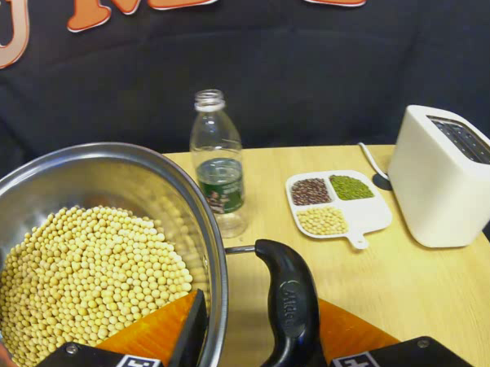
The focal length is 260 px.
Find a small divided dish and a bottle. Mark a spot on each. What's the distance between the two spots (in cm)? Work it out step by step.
Small divided dish: at (366, 212), depth ≈ 36.2 cm
Bottle: at (214, 133), depth ≈ 27.8 cm
Gap in the image plane ≈ 24.8 cm
Depth gap = 36.2 - 27.8 = 8.4 cm
Straight-line distance = sqrt(gap in the image plane^2 + depth gap^2) = sqrt(24.8^2 + 8.4^2) = 26.2 cm
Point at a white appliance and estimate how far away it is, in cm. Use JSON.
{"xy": [453, 173], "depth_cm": 23.5}
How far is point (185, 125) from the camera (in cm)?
60.2
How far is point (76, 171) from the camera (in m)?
0.194
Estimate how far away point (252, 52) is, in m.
0.492
